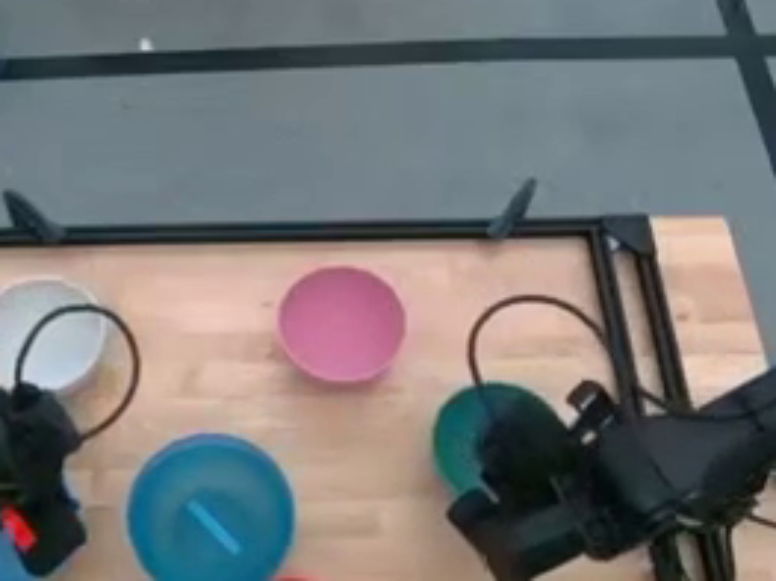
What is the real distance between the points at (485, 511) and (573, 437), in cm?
10.6
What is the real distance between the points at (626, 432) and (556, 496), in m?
0.08
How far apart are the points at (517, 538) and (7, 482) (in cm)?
39.3
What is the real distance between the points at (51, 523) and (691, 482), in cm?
50.9
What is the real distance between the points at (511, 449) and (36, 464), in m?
0.40
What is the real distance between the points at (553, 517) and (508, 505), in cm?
12.4
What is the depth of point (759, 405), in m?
0.67
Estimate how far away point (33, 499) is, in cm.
84.5
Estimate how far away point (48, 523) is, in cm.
81.2
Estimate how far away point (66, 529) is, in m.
0.81
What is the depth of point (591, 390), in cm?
84.5
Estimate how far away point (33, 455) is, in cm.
72.6
